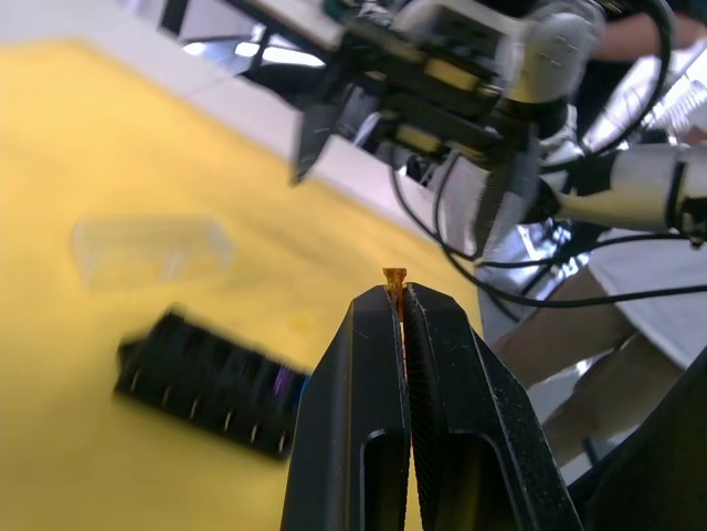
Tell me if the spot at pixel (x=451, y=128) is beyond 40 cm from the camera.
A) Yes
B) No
B) No
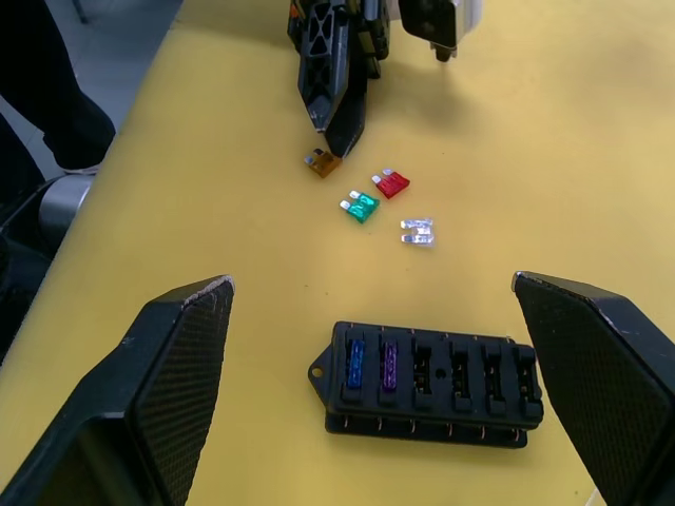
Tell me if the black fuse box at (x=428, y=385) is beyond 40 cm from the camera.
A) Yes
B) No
B) No
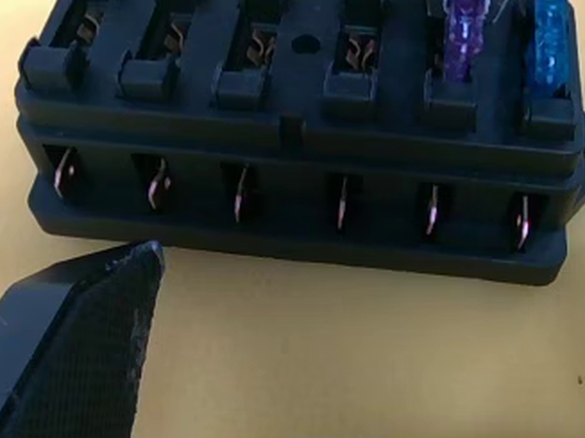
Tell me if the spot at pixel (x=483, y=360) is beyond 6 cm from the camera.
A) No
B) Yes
B) Yes
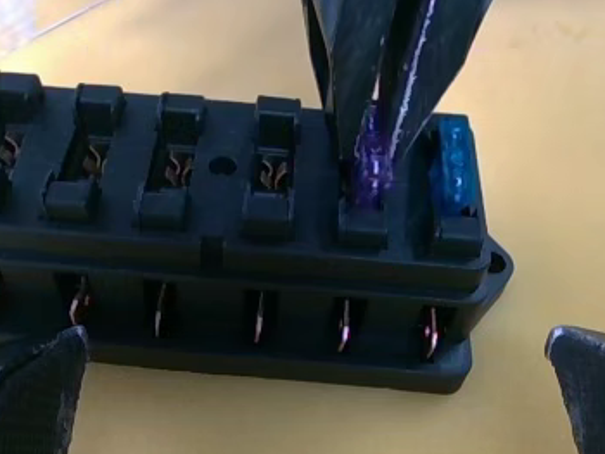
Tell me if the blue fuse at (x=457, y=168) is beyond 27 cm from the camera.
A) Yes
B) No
B) No
